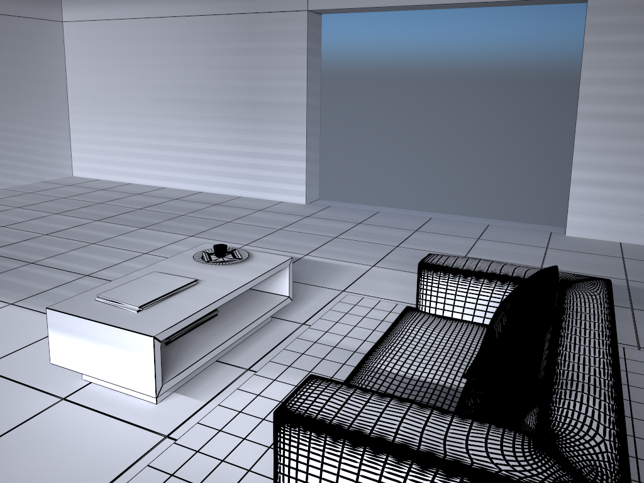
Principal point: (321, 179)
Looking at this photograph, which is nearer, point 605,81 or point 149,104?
point 605,81

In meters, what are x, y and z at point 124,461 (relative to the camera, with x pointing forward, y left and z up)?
(2.12, 0.76, -1.08)

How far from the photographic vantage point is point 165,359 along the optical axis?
2601mm

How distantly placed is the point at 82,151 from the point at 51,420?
6335mm

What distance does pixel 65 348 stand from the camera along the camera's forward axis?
2.56 metres

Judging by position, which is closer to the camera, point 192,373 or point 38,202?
point 192,373

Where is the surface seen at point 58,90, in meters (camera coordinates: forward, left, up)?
(7.90, 3.75, 1.27)

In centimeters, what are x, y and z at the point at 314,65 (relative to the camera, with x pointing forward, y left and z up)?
(648, 8, 134)

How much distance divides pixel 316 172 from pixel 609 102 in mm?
3249

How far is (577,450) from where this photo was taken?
1377mm

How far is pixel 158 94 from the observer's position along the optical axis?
7303mm

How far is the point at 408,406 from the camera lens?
1.55 m

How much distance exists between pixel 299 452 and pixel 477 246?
149 inches

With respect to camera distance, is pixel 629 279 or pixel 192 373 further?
pixel 629 279

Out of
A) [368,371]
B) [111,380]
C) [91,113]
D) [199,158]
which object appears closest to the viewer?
[368,371]

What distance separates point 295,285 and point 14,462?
2136 mm

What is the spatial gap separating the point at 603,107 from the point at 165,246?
4145mm

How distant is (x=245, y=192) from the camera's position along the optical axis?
6941 mm

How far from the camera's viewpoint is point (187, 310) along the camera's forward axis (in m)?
2.57

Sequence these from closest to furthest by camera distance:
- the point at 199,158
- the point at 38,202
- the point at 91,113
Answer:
1. the point at 38,202
2. the point at 199,158
3. the point at 91,113

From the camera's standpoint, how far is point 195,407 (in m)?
2.48

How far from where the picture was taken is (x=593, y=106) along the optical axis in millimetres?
5110

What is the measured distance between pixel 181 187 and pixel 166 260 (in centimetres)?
422
